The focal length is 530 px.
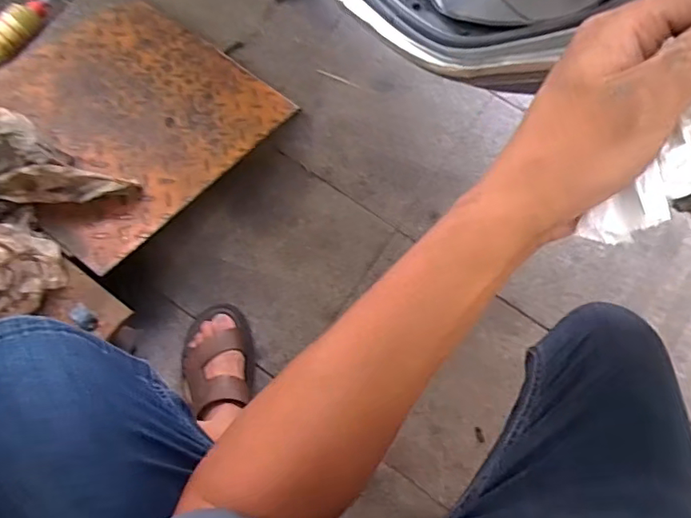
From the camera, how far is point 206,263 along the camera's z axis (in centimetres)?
81.1

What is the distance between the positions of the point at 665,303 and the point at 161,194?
763mm

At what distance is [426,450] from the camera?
77.2cm

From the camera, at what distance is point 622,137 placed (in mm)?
222

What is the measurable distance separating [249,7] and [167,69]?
214 millimetres

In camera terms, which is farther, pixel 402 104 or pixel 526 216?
pixel 402 104

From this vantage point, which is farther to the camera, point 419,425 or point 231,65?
point 231,65

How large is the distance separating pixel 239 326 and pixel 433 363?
53.6 centimetres

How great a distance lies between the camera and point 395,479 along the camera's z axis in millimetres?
753

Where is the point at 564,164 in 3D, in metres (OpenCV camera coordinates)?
(0.092, -0.040, 0.235)

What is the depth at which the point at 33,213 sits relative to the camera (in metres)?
0.661

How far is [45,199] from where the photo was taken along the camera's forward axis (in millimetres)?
650

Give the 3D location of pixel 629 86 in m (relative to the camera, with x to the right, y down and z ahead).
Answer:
(0.109, -0.067, 0.217)

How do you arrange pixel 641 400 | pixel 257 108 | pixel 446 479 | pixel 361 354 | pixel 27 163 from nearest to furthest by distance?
1. pixel 361 354
2. pixel 641 400
3. pixel 27 163
4. pixel 446 479
5. pixel 257 108

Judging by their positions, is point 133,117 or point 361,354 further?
point 133,117

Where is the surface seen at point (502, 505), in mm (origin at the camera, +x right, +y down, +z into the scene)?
(137, 218, 485)

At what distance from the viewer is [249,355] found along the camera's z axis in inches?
30.45

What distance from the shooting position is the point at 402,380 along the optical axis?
0.285 meters

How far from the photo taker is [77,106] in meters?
0.767

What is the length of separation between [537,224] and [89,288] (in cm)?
57.9

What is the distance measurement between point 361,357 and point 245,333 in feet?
1.736

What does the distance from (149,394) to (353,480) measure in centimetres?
14.5

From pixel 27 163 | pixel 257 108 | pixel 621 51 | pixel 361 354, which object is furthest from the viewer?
pixel 257 108
